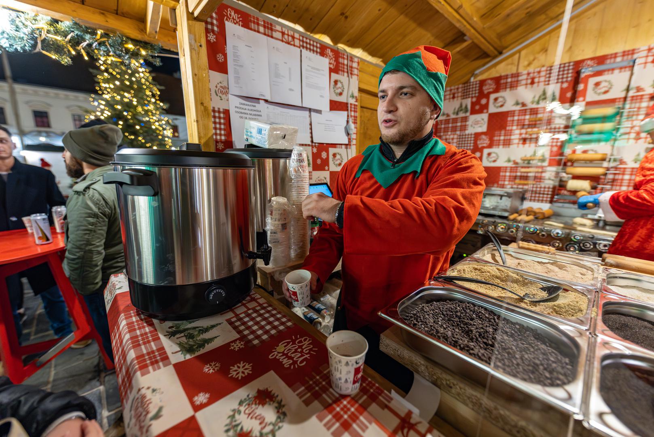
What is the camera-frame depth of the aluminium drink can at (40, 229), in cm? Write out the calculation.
Edge pixels: (38, 213), (44, 244)
Actual span across the line of sight ≈ 21.1 cm
Span in pixels = sqrt((44 - 38)^2 + (244 - 213)^2) = 32 px
Focal length ≈ 240 px
Distance = focal length * actual span / span in pixels = 240 * 21.1 / 32 = 158.2 cm
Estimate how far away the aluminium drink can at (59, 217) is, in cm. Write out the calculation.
Edge pixels: (58, 205), (60, 233)
Actual span across the line of sight ≈ 21.7 cm
Span in pixels = sqrt((60 - 58)^2 + (233 - 205)^2) = 28 px
Distance = focal length * actual span / span in pixels = 240 * 21.7 / 28 = 186.0 cm
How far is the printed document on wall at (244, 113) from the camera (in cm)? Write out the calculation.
Edge pixels: (242, 96), (242, 147)
Actual span across the line of sight ≈ 32.2 cm
Span in pixels = 147 - 96 = 51 px
Distance = focal length * actual span / span in pixels = 240 * 32.2 / 51 = 151.5 cm
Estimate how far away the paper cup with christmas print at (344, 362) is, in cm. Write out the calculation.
Edge pixels: (344, 330), (353, 394)
Actual span across the line of sight ≈ 13.2 cm
Span in pixels = sqrt((353 - 344)^2 + (394 - 330)^2) = 65 px
Distance = focal length * actual span / span in pixels = 240 * 13.2 / 65 = 48.7 cm
